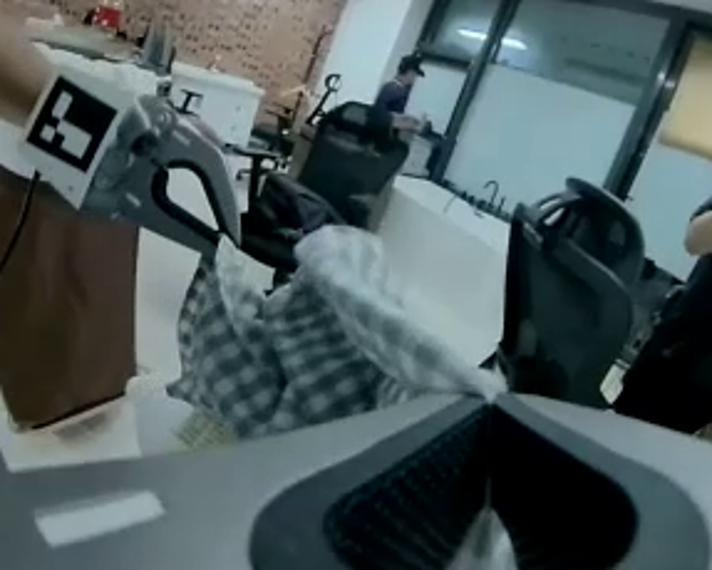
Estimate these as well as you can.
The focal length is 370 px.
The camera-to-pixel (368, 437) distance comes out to 9 cm.
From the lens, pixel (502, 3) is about 265 cm away.
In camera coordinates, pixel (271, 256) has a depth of 152 cm.
